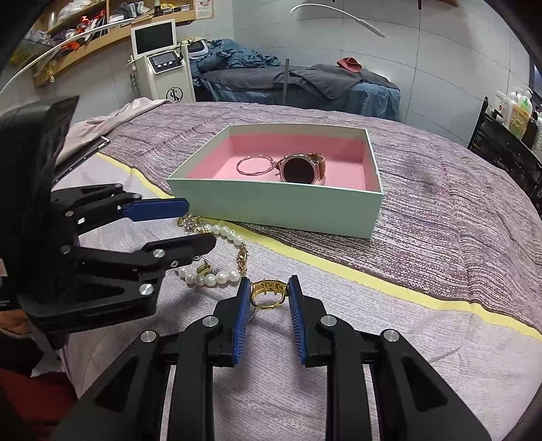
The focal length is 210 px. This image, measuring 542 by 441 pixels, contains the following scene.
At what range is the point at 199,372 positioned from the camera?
0.051 m

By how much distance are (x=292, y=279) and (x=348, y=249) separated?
7.1 centimetres

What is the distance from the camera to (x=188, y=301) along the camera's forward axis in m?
0.142

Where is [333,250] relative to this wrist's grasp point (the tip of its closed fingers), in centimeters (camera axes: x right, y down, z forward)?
(5.0, -1.9, 3.7)

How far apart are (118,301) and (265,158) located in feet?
0.852

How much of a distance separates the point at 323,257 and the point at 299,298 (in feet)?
0.237

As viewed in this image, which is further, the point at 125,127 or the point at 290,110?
the point at 125,127

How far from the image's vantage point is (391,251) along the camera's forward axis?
6.12 inches

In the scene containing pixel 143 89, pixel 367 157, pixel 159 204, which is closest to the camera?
pixel 159 204

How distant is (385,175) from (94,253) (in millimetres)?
294

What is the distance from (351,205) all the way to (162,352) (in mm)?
148

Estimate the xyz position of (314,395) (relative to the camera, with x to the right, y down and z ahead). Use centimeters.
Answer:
(2.4, 9.4, 8.7)

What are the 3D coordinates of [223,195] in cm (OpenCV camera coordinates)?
(-4.2, -2.9, 18.0)

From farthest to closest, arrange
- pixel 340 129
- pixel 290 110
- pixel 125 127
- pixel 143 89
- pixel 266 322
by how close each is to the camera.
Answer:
pixel 143 89 > pixel 125 127 > pixel 290 110 > pixel 340 129 > pixel 266 322

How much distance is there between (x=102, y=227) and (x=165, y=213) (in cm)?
13.9

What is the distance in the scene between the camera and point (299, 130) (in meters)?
0.256

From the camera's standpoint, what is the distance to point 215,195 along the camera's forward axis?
0.600 ft

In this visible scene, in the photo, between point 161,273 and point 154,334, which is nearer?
point 154,334

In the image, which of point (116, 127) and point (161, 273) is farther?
point (116, 127)

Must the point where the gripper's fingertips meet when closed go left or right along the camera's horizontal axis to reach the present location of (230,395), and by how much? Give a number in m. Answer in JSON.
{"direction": "left", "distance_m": 0.025}

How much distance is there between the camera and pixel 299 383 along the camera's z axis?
94 millimetres

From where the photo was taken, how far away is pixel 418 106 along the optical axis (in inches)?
34.23

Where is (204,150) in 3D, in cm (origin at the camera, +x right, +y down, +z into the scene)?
(-8.3, -9.7, 23.6)

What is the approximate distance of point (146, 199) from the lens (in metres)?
0.145

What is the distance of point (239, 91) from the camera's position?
1143 millimetres

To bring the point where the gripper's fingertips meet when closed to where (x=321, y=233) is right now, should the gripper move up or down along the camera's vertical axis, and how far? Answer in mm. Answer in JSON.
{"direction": "up", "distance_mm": 32}

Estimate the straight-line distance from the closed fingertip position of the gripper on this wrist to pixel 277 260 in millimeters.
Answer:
38
